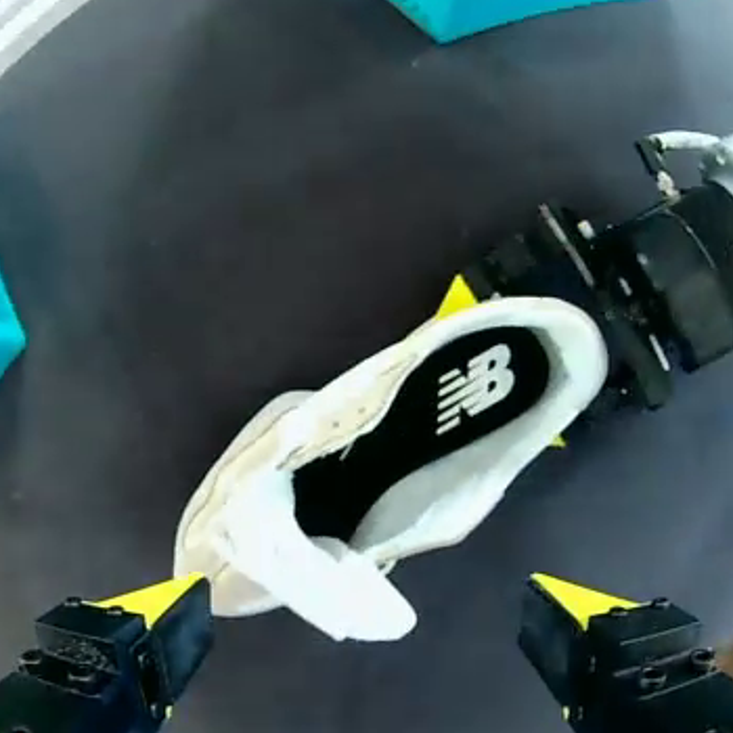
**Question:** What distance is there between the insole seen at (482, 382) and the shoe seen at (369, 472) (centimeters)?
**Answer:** 8.7

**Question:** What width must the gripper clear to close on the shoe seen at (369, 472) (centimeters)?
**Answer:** 10.3

